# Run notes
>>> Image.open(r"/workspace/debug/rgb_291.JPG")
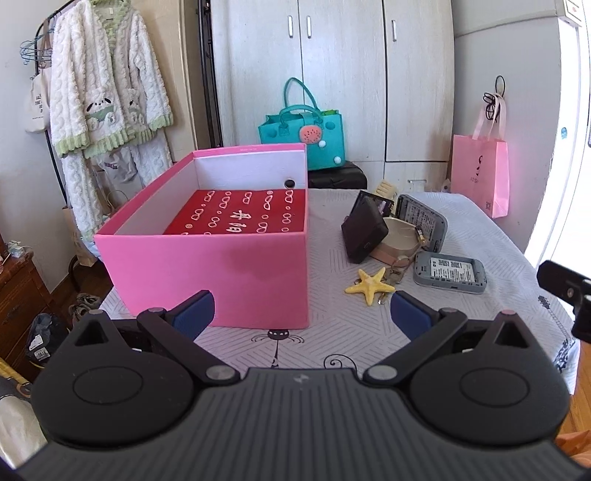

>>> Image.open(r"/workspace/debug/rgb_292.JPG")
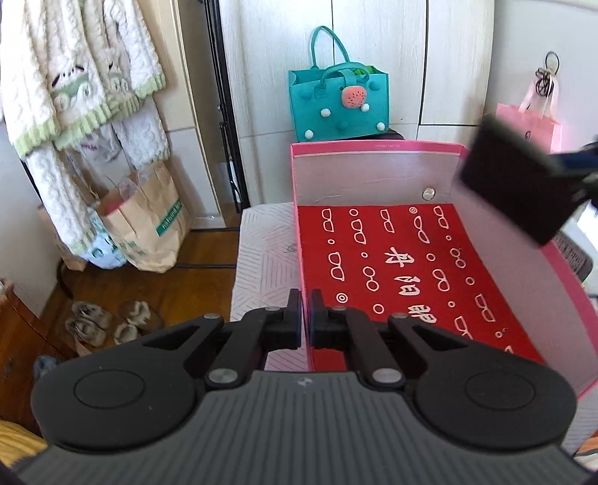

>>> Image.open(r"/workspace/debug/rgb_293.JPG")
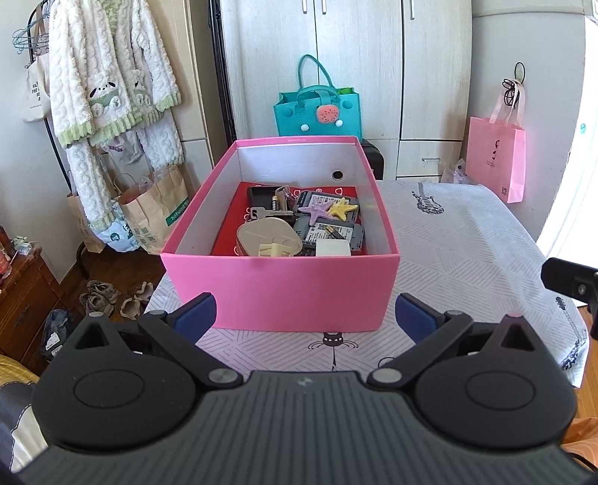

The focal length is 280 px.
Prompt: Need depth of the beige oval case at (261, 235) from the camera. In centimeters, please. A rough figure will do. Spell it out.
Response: Thirty-four centimetres

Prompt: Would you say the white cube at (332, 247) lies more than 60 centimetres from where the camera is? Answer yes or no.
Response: No

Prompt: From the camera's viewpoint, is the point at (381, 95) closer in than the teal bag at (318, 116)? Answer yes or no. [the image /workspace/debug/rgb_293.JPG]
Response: No

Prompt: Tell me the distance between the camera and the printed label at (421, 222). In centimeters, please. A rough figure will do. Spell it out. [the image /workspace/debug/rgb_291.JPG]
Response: Thirty-six centimetres

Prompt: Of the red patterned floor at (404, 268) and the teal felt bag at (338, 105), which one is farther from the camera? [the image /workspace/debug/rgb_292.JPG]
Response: The teal felt bag

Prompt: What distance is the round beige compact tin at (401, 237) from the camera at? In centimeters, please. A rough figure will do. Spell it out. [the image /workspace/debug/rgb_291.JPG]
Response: Thirty-four centimetres

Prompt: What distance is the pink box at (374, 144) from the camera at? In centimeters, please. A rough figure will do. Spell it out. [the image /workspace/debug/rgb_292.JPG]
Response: Twenty-eight centimetres

